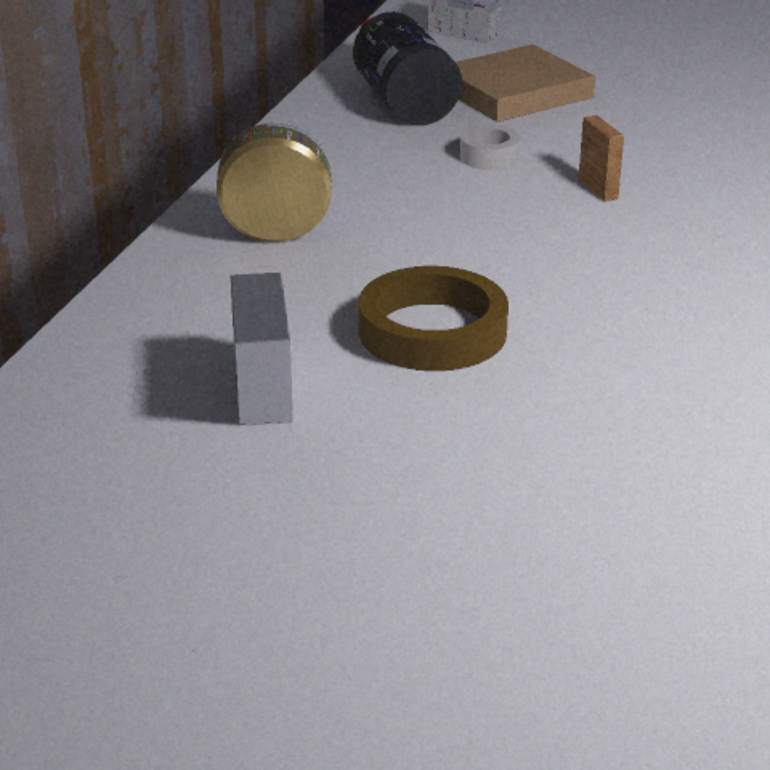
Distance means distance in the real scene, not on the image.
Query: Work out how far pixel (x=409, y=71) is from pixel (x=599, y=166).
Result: 202 millimetres
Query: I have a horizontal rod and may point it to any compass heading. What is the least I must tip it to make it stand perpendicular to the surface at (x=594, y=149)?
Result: 0°
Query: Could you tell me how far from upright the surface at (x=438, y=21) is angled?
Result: 0°
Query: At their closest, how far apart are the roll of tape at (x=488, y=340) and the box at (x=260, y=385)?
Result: 53 millimetres
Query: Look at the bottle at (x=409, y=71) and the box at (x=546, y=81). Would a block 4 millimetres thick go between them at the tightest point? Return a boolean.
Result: true
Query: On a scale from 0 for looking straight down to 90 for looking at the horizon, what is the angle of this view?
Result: 57°
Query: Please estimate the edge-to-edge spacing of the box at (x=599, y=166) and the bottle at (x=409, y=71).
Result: 151 millimetres
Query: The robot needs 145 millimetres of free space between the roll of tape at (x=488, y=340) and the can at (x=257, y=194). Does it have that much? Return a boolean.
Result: false
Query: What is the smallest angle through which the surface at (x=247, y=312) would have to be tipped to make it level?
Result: 0°
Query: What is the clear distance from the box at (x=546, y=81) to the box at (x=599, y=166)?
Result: 131 millimetres
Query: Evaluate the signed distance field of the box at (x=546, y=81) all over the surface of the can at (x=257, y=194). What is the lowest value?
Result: 242 millimetres
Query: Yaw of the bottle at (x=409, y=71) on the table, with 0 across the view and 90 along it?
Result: 72°
